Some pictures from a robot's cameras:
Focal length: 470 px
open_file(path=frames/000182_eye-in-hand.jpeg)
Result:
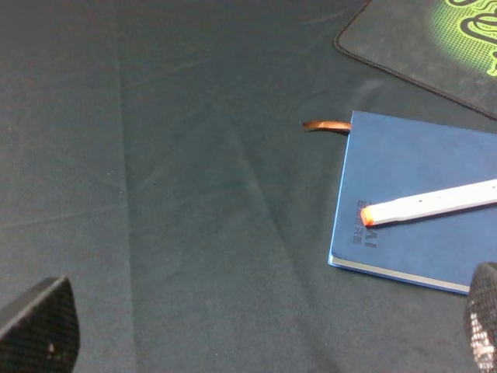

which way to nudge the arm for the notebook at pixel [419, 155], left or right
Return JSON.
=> {"answer": "right"}
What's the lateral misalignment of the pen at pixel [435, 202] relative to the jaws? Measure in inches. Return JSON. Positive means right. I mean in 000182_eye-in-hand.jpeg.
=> {"right_in": 5.5}
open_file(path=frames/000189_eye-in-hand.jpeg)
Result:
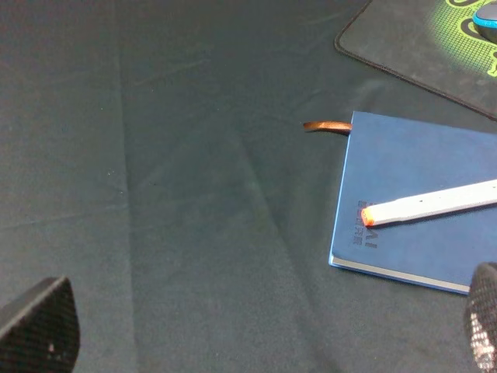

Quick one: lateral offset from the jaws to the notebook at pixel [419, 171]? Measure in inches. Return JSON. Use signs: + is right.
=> {"right_in": 5.5}
